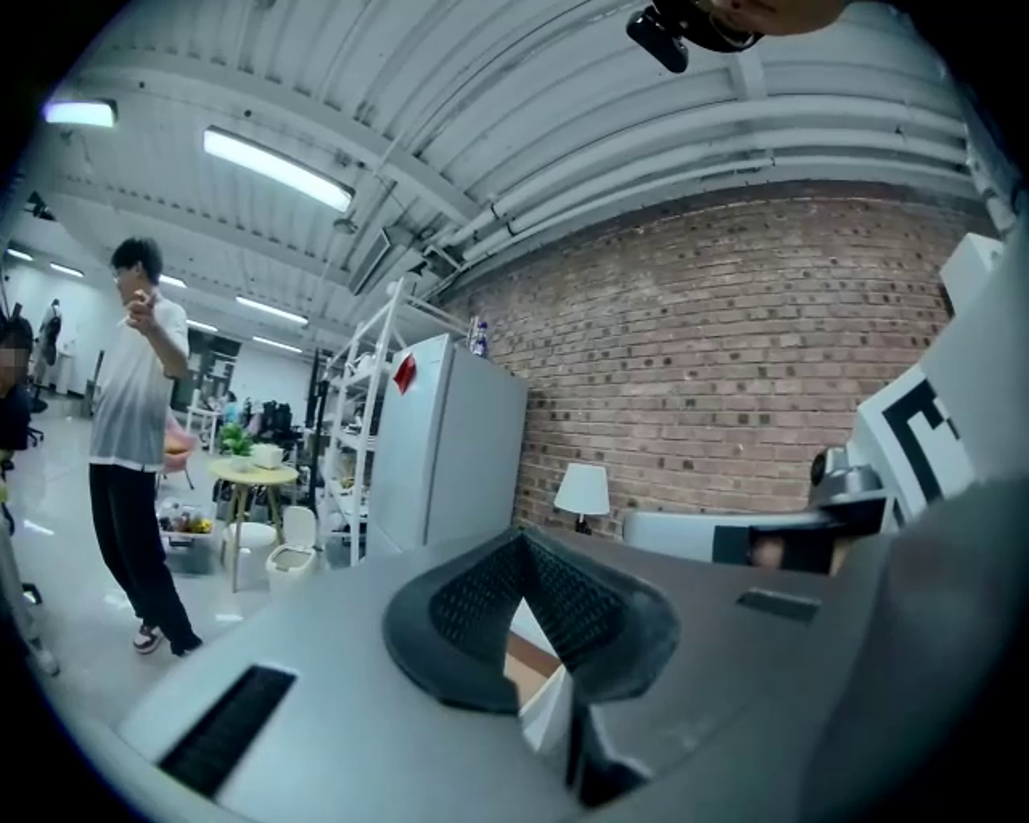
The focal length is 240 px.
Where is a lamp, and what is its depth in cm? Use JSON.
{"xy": [584, 487], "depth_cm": 83.5}
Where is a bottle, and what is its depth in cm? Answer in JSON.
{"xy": [479, 349], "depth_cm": 108.7}
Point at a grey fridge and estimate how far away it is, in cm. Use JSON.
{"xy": [447, 444], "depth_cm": 88.6}
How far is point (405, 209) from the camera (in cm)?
162.7
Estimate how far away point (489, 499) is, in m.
1.049
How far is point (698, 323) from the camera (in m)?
0.834
